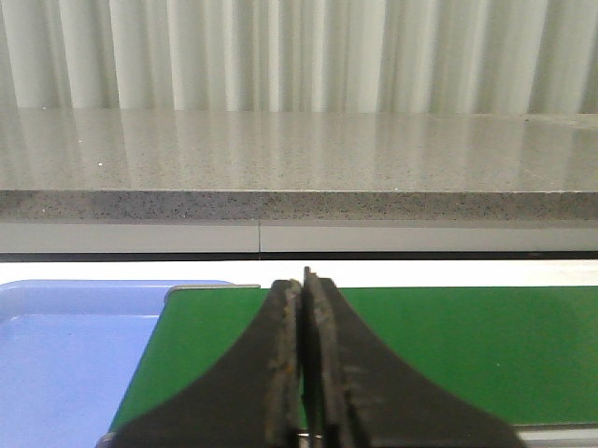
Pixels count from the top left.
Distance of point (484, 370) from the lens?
298 millimetres
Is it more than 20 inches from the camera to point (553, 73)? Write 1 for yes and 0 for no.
1
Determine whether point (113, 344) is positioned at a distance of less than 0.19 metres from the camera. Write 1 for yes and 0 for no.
0
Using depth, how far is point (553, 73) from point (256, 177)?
841 millimetres
